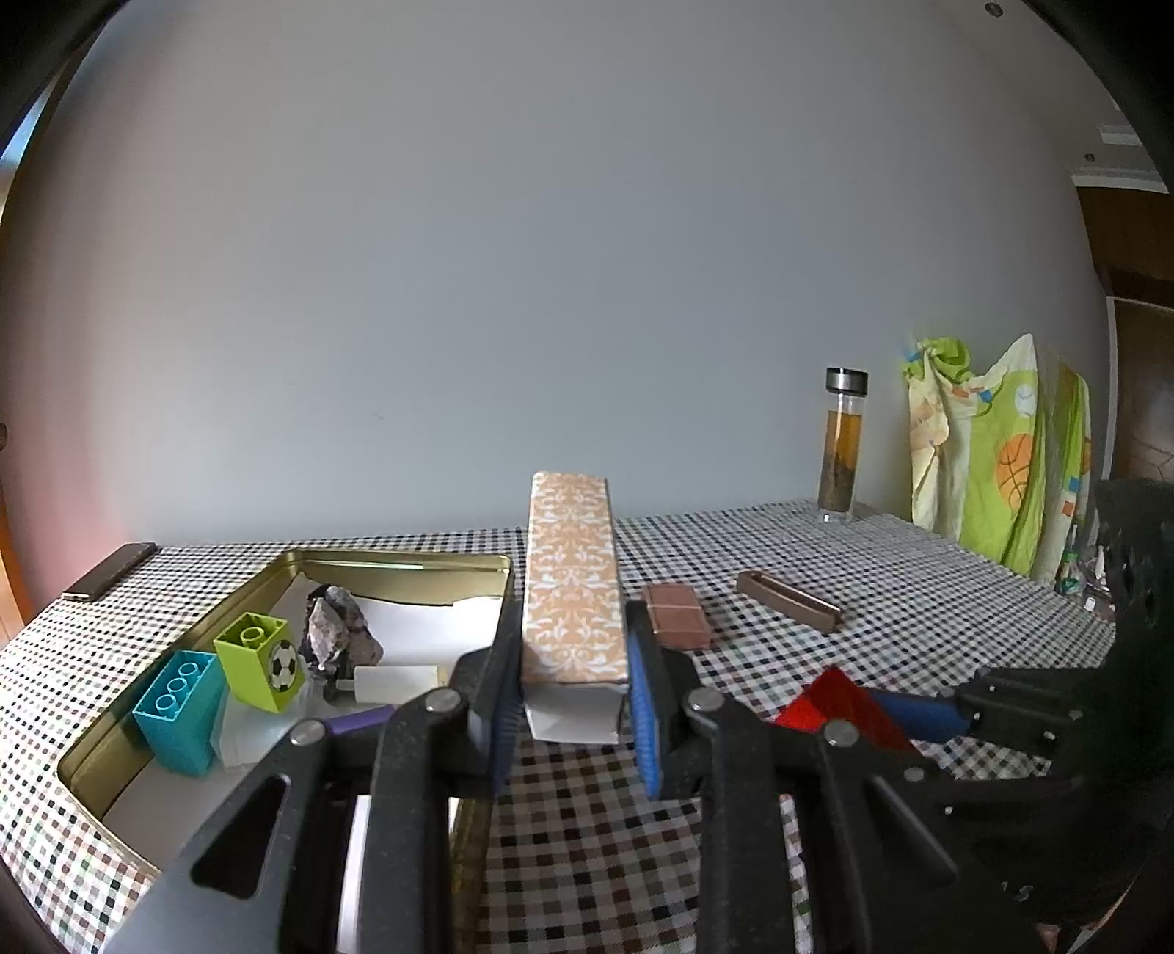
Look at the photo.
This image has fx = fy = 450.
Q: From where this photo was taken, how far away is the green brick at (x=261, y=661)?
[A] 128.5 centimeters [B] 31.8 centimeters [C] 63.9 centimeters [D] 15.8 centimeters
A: D
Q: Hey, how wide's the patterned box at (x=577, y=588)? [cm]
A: 2.4 centimeters
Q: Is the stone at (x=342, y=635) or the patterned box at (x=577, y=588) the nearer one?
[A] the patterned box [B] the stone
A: A
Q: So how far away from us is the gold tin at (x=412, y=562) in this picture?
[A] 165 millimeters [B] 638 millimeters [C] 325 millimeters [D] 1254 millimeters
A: C
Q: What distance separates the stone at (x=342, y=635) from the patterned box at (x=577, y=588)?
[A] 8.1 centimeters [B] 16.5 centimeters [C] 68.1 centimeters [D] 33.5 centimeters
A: B
